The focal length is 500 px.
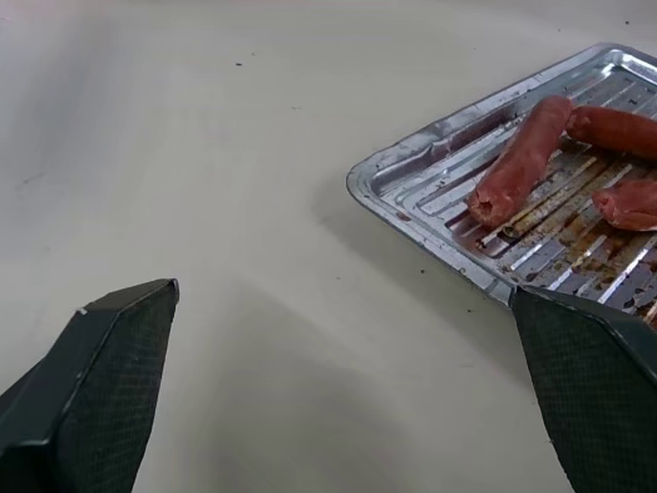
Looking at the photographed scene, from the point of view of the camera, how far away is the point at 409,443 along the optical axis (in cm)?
12.0

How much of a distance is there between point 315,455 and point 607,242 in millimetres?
130

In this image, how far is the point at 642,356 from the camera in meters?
0.07

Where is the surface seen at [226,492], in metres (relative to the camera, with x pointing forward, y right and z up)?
(0.105, -0.022, -0.054)

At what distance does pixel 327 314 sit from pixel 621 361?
88 millimetres

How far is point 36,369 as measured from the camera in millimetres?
60

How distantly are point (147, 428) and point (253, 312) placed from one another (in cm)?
6.4

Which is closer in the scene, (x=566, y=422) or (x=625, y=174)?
(x=566, y=422)

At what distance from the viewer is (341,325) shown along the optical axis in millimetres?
145

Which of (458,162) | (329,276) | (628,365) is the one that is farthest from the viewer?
(458,162)

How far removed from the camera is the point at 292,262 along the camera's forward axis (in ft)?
0.52

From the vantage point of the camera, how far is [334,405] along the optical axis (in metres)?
0.12

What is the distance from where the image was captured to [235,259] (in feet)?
0.52

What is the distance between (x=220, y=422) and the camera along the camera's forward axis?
0.12 metres

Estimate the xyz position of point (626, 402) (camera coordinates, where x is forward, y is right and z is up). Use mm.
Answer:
(66, 40, -21)

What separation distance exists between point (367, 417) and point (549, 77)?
20.8 cm

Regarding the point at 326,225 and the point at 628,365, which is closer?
the point at 628,365

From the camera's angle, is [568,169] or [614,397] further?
[568,169]

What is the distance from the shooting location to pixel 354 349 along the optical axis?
0.14 meters

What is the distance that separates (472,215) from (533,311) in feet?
0.30

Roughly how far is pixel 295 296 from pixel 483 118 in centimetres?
12.8

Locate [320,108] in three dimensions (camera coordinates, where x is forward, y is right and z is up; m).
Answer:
(0.224, -0.004, 0.061)

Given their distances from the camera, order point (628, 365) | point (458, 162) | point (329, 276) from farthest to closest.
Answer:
point (458, 162) → point (329, 276) → point (628, 365)
